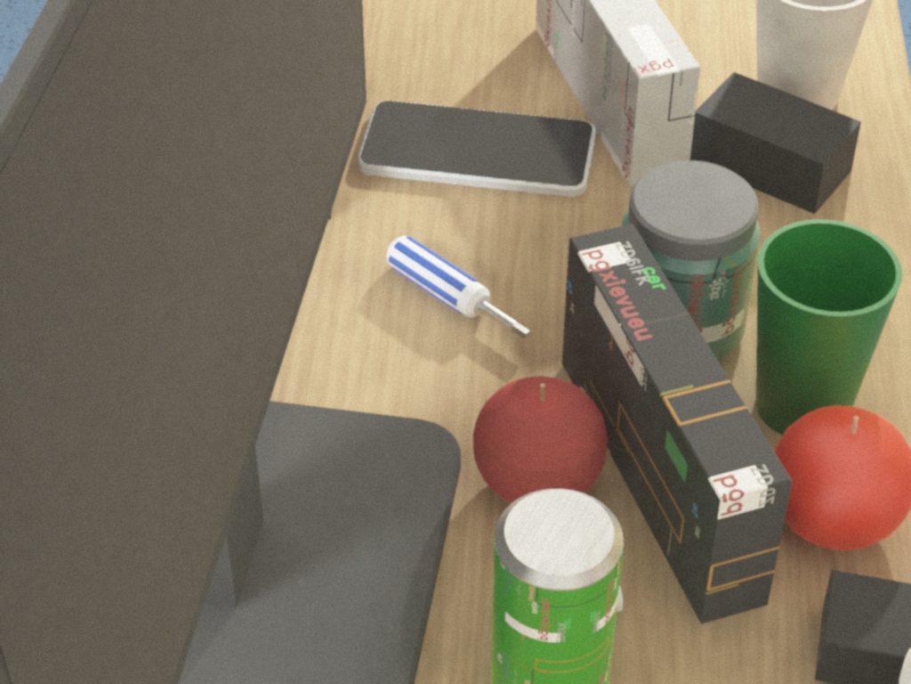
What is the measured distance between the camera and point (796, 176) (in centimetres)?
108.7

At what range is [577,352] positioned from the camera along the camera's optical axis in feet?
3.191

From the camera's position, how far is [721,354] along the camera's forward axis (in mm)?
999

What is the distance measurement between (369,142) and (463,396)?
0.216 meters

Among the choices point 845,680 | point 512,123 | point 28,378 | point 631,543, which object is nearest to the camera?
point 28,378

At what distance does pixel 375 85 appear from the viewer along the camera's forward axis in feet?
3.890

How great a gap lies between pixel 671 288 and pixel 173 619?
32.3 centimetres

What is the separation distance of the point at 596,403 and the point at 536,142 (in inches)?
9.13

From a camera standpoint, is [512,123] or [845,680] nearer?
[845,680]

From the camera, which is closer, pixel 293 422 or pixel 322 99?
pixel 322 99

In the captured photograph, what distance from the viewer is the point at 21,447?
0.525 metres

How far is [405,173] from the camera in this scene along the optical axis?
111.4cm

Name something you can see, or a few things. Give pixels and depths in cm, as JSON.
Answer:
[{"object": "phone", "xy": [478, 148], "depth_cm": 112.7}, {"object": "box", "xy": [625, 77], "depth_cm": 107.7}]

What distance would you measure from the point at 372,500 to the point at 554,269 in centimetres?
20.9

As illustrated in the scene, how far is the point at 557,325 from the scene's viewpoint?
102.9 centimetres

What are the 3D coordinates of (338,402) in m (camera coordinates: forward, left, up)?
(0.987, 0.063, -0.032)

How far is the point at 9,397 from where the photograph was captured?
510 mm

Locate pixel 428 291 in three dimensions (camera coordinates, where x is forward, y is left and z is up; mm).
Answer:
(1043, 15, 29)
